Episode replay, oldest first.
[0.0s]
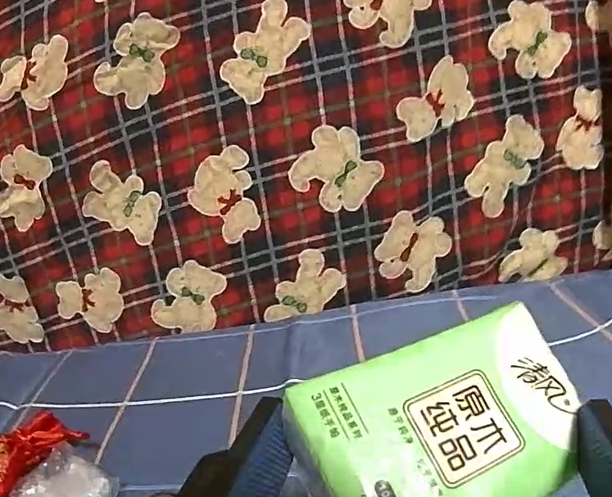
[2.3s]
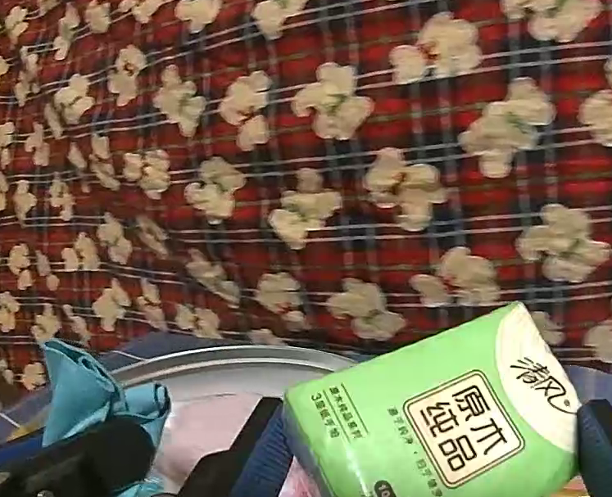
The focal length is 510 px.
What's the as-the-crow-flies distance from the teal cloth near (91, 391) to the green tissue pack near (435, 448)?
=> ~9.6 centimetres
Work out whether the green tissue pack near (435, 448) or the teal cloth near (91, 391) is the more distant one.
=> the teal cloth
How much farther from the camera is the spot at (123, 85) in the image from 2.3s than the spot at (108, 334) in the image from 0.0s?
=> 12.3 centimetres
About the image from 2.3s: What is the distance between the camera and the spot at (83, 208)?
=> ~71.7 centimetres
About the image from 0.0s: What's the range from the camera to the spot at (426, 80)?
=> ~38.2 centimetres
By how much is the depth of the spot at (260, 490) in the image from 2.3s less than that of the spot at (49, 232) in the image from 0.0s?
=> 31.6 centimetres
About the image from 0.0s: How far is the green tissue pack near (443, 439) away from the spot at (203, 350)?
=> ~33.3 centimetres
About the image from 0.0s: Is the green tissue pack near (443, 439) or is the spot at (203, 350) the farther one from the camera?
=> the spot at (203, 350)
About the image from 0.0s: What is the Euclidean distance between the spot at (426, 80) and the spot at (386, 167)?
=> ~7.9 centimetres
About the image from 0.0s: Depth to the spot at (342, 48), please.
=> ~37.9 centimetres
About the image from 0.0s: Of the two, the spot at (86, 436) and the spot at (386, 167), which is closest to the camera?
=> the spot at (86, 436)
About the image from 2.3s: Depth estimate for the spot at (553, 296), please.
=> ~40.2 centimetres
